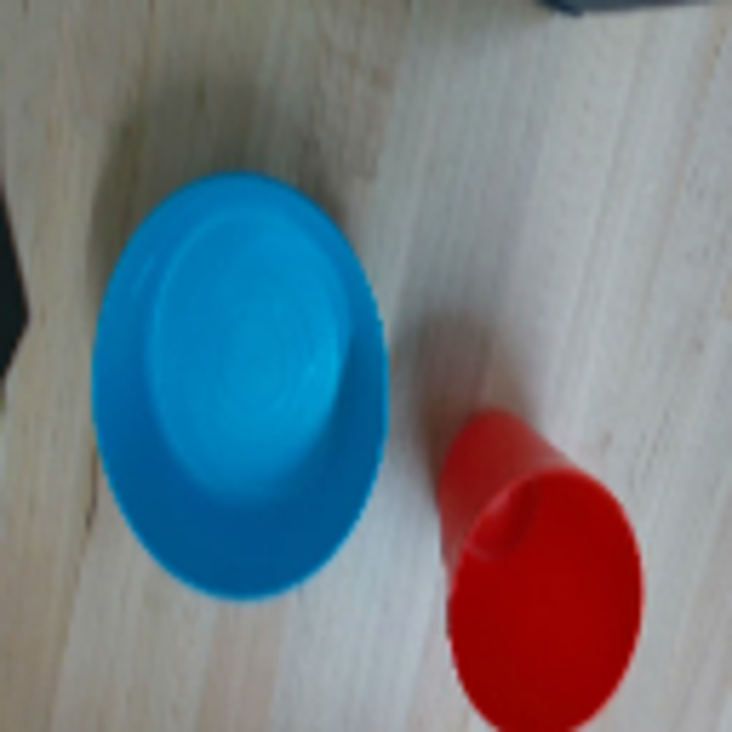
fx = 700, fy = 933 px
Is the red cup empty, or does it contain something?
The red cup appears to be empty.
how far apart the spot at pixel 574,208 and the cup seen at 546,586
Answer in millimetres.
127 millimeters
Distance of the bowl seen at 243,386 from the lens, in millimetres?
321 millimeters
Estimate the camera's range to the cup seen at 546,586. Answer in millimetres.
313 millimeters
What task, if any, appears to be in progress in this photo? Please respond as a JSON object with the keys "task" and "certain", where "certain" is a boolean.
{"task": "possibly picking up or arranging the tableware, although nothing is visibly being grasped", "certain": false}
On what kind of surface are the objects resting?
The objects are resting on a light-coloured surface with a wood-grain appearance.
